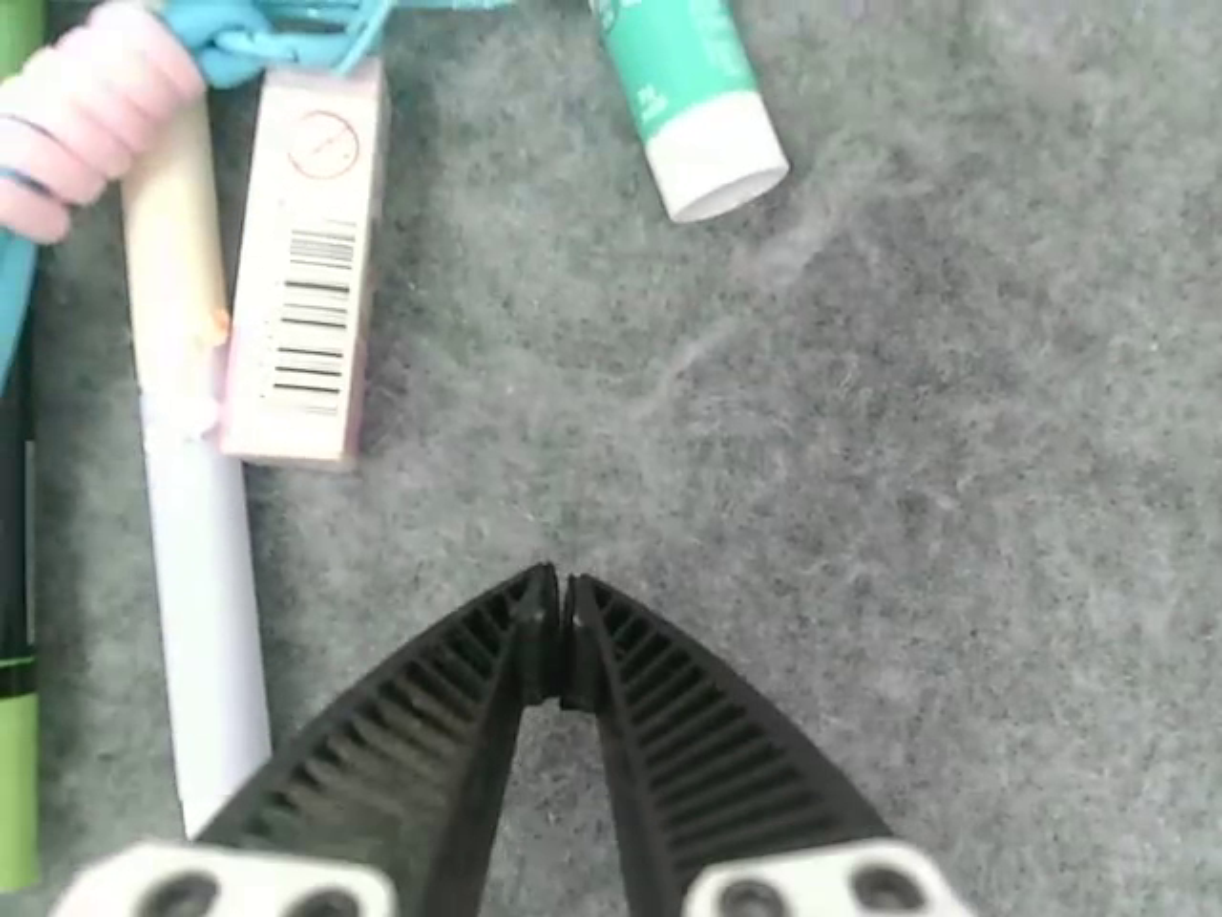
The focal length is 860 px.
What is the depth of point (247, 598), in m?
0.139
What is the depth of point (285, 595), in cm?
14.6
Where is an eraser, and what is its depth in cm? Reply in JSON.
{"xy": [306, 287], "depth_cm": 14.1}
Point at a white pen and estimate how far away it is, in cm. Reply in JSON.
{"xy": [191, 574], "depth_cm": 13.5}
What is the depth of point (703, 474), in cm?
15.6
